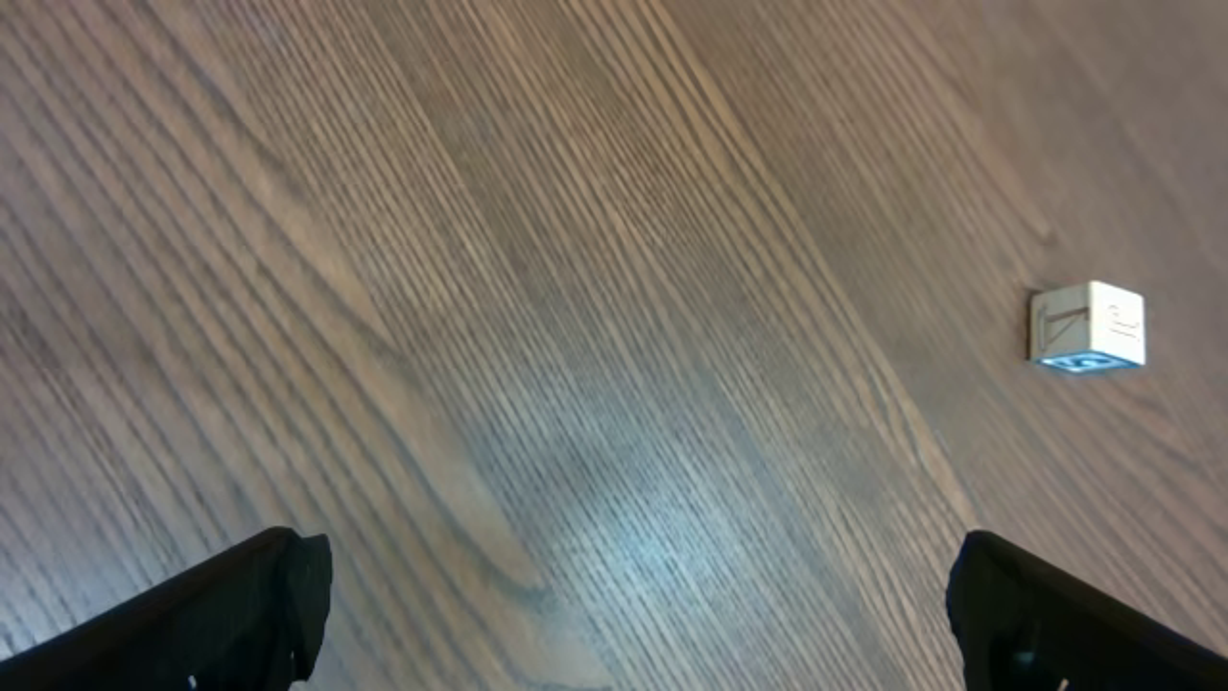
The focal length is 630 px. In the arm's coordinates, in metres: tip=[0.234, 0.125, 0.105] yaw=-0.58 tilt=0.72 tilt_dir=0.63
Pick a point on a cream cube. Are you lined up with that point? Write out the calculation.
Cream cube: at (1088, 338)
Where the gripper would land, going straight down: (509, 518)
Offset right in the picture ~ 0.228 m
Offset up in the picture ~ 0.070 m
Picture right, in the arm's axes = (cos(yaw), sin(yaw)) = (cos(-0.58), sin(-0.58)) = (0.836, -0.548)
Picture up, in the arm's axes = (-sin(yaw), cos(yaw)) = (0.548, 0.836)
Move = offset right * picture right + offset up * picture up = 0.228 * (0.836, -0.548) + 0.070 * (0.548, 0.836) = (0.229, -0.066) m
Target = tip + move = (0.234, 0.125) + (0.229, -0.066) = (0.463, 0.059) m
Length of the move = sqrt(0.229**2 + (-0.066)**2) = 0.238 m
Lined up (within 0.02 m)? 0.238 >= 0.02, so no
